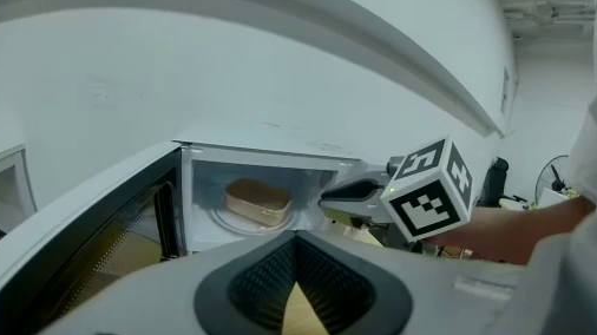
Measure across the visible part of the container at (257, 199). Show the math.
Actual span ≈ 16.5 cm
Opposite edges: (225, 191), (289, 212)
Span in pixels = √((289 − 225)² + (212 − 191)²) = 67 px
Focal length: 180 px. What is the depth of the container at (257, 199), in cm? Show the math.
Depth = focal length × actual span ÷ span in pixels = 180 × 16.5 ÷ 67 = 44.3 cm
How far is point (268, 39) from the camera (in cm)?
61.1
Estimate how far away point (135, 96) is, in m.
0.505
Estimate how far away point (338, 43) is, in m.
0.696
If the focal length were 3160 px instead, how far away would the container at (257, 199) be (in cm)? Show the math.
Depth = focal length × actual span ÷ span in pixels = 3160 × 16.5 ÷ 67 = 778.2 cm
